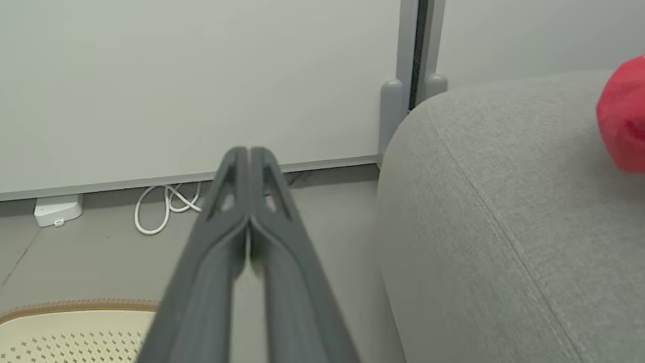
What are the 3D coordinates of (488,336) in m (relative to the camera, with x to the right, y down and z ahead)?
(0.103, 0.097, 0.282)

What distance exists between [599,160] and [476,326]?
0.503 feet

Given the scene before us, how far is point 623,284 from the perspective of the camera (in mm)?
247

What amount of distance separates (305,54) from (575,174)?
46.0cm

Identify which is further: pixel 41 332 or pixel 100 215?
pixel 100 215

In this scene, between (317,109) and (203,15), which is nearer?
(203,15)

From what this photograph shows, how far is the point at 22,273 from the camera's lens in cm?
67.4

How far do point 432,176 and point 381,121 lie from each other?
40.3 centimetres

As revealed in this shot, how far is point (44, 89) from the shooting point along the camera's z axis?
2.033 feet

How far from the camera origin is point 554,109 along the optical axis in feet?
1.283

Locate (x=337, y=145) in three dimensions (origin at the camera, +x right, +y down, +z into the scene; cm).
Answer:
(2.7, -7.2, 79.2)

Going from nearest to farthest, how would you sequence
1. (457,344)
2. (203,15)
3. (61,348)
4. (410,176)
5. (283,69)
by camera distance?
(457,344)
(410,176)
(61,348)
(203,15)
(283,69)

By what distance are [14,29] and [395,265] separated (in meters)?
0.673

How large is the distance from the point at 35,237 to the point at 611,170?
2.974 ft

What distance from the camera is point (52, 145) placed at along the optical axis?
686 millimetres

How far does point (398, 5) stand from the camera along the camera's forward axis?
2.122 ft

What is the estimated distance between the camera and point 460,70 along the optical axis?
2.436 ft

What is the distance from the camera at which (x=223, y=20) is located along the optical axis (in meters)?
0.608

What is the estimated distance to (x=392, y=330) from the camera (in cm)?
61.6

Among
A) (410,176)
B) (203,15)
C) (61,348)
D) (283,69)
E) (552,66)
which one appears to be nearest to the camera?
(410,176)

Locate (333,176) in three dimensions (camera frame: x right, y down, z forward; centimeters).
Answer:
(2.2, -1.3, 90.4)

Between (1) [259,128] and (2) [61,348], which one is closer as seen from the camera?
(2) [61,348]

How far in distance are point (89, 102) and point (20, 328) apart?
384 millimetres
